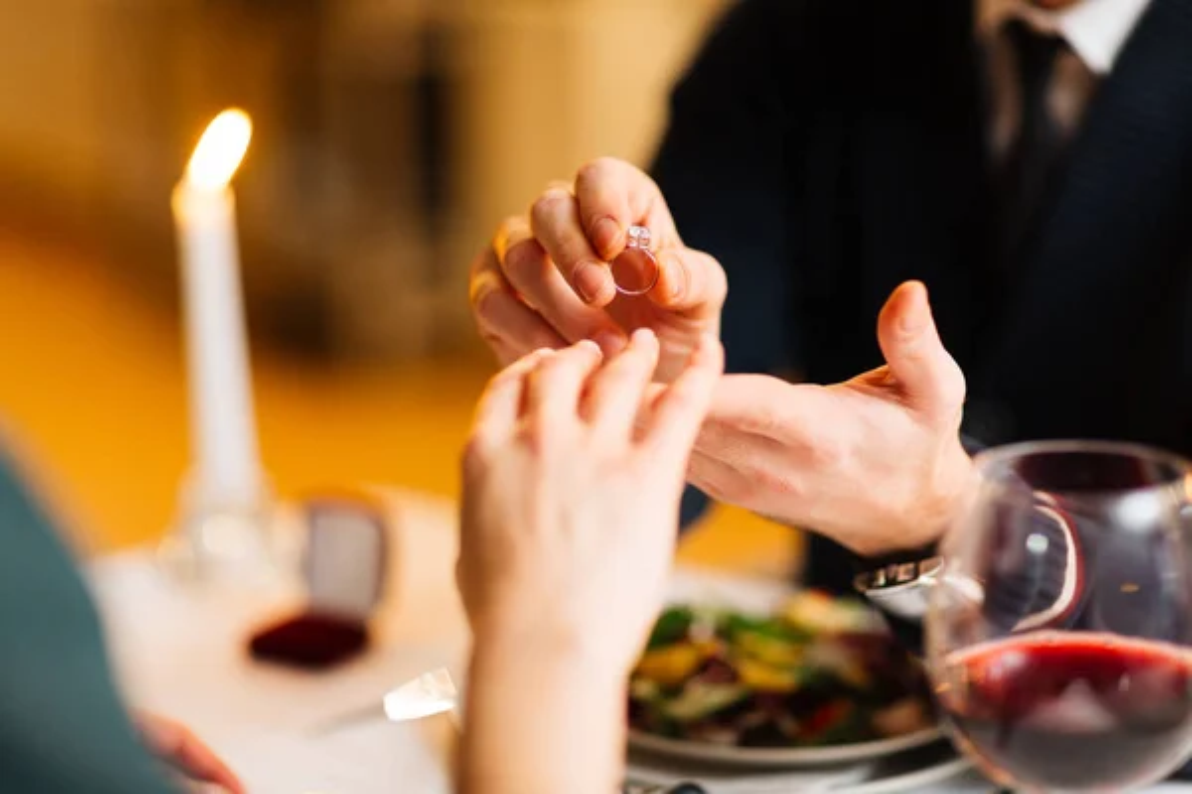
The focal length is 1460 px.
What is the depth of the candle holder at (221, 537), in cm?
119.6
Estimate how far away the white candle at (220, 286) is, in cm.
118.1
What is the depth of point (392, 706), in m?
0.710
